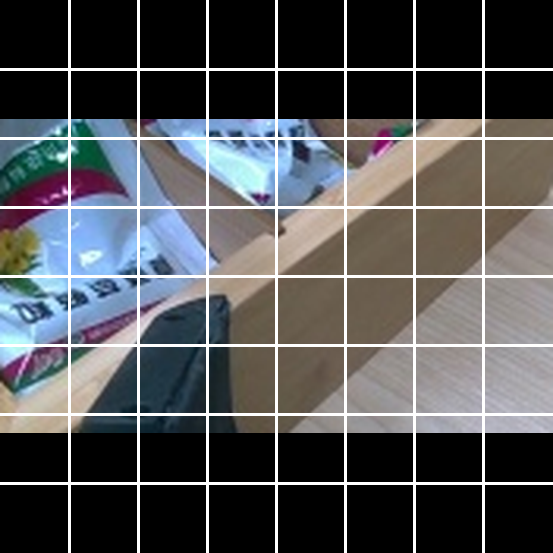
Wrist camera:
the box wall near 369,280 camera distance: 19.4 centimetres
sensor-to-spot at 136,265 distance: 17.9 centimetres
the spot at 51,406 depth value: 13.4 centimetres
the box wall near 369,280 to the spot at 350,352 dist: 3.0 centimetres
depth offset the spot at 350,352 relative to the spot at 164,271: 3.5 centimetres
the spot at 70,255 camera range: 17.8 centimetres
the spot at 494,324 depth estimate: 23.7 centimetres
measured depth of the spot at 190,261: 19.2 centimetres
